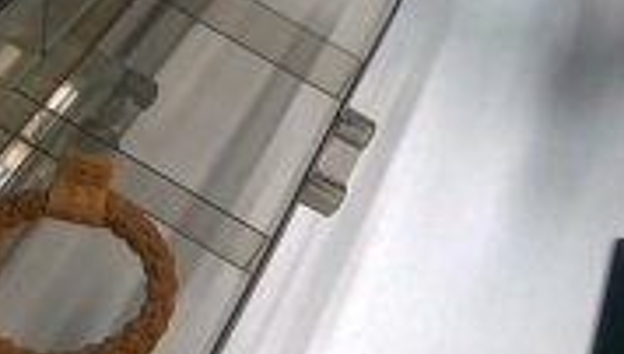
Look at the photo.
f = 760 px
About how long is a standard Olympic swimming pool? An Olympic swimming pool is 50 metres long.
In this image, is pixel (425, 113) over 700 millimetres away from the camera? No
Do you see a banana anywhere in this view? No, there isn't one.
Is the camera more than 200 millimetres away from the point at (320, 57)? Yes
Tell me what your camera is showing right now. I see a tilted, slightly blurry close-up of a clear panel with a small grey fitting on its edge, a brown braided ring at the lower left, and a pale, shiny surface.
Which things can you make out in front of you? A brown braided ring, a clear panel, a grey fitting, a pale surface and a dark edge.
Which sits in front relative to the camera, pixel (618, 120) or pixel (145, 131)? Pixel (145, 131)
